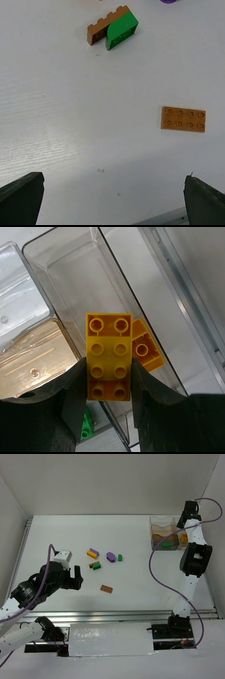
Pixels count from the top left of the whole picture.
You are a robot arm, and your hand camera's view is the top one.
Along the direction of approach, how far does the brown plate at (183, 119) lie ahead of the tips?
18.8 cm

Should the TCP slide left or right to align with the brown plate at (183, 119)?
right

